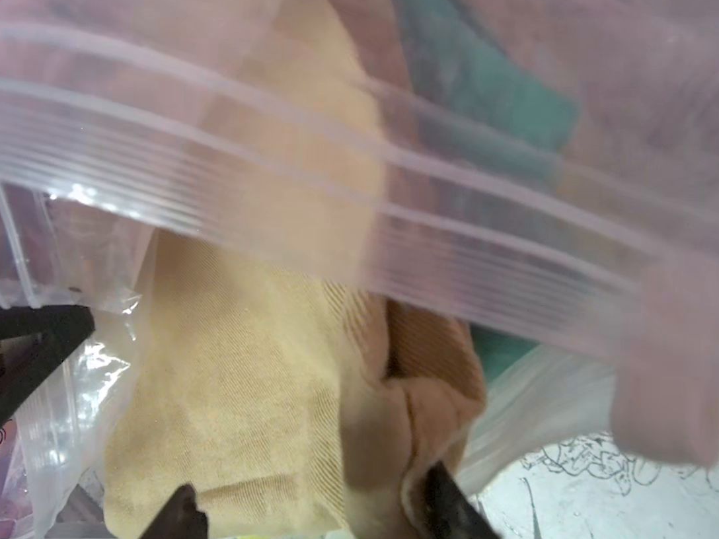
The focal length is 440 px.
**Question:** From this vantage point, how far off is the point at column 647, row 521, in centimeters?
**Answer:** about 15.9 centimeters

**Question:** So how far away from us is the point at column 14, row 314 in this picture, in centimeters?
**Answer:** about 14.3 centimeters

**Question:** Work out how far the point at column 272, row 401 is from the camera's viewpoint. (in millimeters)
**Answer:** about 156 millimeters

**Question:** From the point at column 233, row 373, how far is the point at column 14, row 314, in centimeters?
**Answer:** about 7.8 centimeters

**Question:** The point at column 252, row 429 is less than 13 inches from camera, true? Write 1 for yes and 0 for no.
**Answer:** 1

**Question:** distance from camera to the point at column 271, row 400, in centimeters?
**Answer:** about 15.6 centimeters

